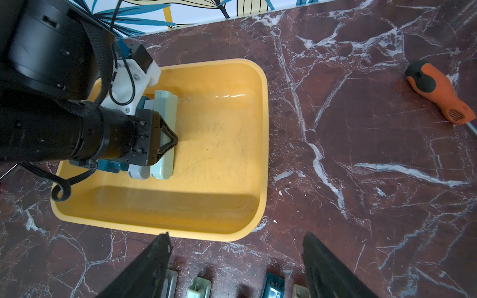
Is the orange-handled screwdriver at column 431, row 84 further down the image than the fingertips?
no
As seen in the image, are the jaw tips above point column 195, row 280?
yes
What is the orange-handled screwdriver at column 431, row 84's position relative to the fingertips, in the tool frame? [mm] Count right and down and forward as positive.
(282, -55, 192)
